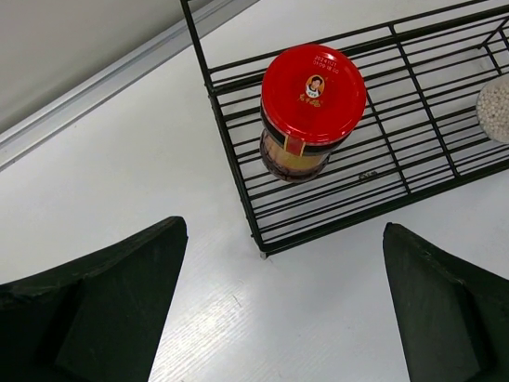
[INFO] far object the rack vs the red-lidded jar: rack
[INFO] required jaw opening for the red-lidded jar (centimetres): 6.2
